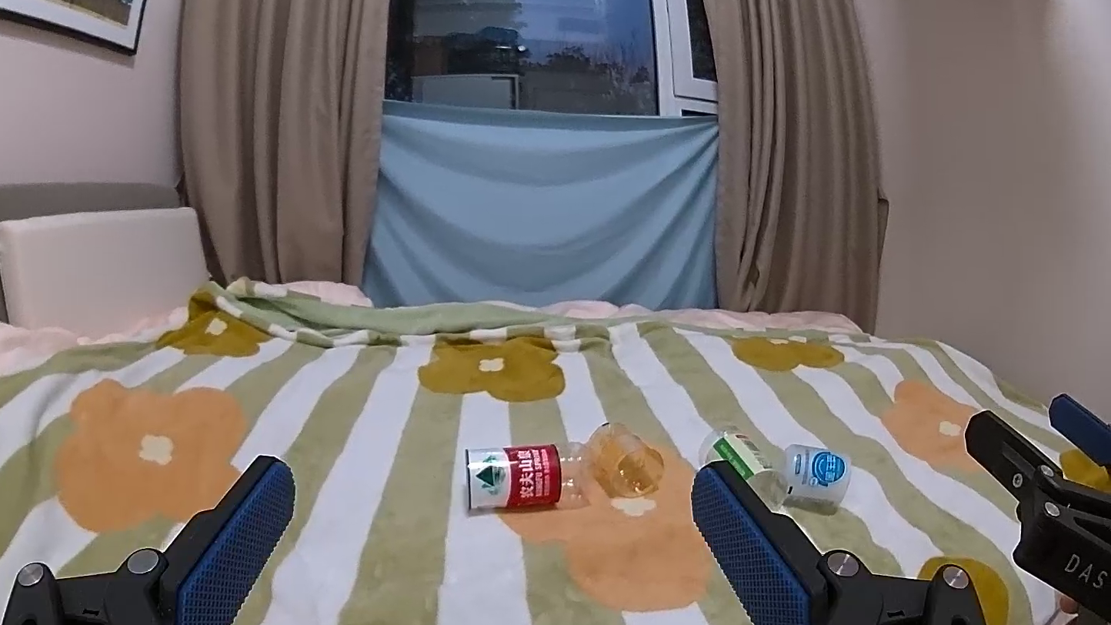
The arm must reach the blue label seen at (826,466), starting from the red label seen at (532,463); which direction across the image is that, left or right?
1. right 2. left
1. right
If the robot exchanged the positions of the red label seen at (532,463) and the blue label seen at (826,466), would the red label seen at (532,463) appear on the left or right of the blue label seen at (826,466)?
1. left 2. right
2. right
